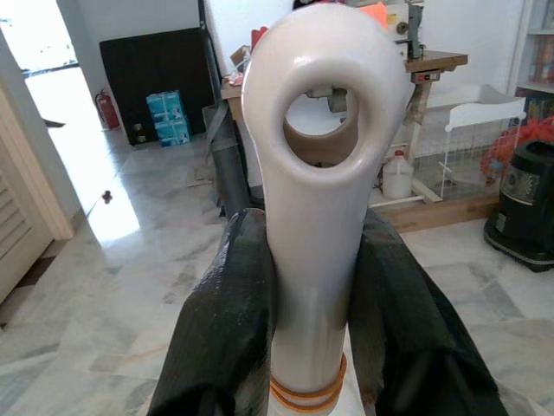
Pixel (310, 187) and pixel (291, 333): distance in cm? 4.2 cm.
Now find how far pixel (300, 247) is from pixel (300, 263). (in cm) 0.4 cm.
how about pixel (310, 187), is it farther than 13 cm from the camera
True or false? False.
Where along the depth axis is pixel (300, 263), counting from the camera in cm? 7.2 cm.
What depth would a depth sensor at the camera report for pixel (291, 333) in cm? 8.6 cm.
